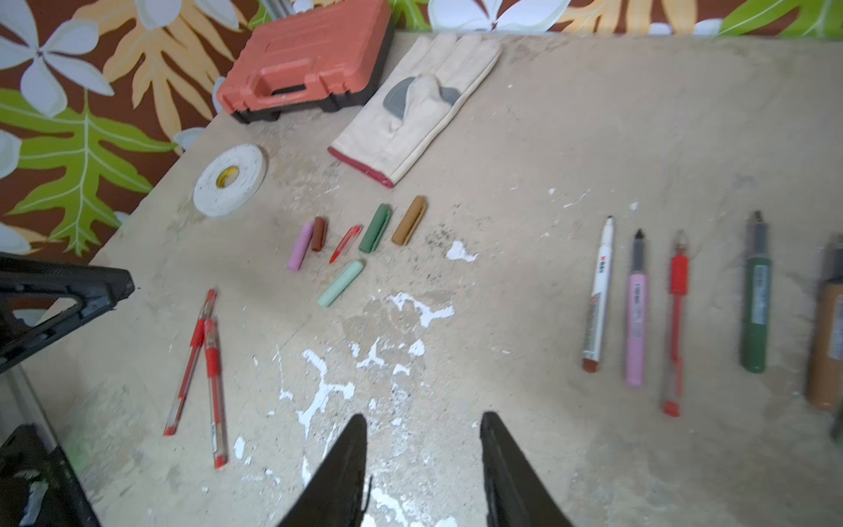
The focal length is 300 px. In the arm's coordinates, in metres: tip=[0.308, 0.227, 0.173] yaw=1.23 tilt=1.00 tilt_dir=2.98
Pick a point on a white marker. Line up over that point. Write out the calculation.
White marker: at (604, 255)
Spot straight below the gripper: (477, 438)
Gap right in the image: about 0.118 m
Gap up in the image: about 0.127 m
Image right, in the arm's axes = (cos(yaw), sin(yaw)) = (cos(1.23), sin(1.23)) = (0.334, 0.942)
Image up, in the arm's axes = (-sin(yaw), cos(yaw)) = (-0.942, 0.334)
Move = gap right * image right + gap up * image up = 0.118 * (0.334, 0.942) + 0.127 * (-0.942, 0.334) = (-0.080, 0.154) m
Goal = tip + move = (0.308, 0.227) + (-0.080, 0.154) = (0.228, 0.381) m
Length of the move = sqrt((-0.080)^2 + 0.154^2) = 0.174 m
Already lined up (within 0.02 m)? 0.174 >= 0.02, so no
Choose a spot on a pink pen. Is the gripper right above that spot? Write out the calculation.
Pink pen: at (636, 310)
Spot straight below the gripper: (477, 438)
Gap right in the image: about 0.128 m
Gap up in the image: about 0.081 m
Image right, in the arm's axes = (cos(yaw), sin(yaw)) = (cos(1.23), sin(1.23)) = (0.334, 0.942)
Image up, in the arm's axes = (-sin(yaw), cos(yaw)) = (-0.942, 0.334)
Move = gap right * image right + gap up * image up = 0.128 * (0.334, 0.942) + 0.081 * (-0.942, 0.334) = (-0.034, 0.148) m
Goal = tip + move = (0.308, 0.227) + (-0.034, 0.148) = (0.274, 0.375) m
Length of the move = sqrt((-0.034)^2 + 0.148^2) = 0.152 m
Lined up (within 0.02 m)? 0.152 >= 0.02, so no
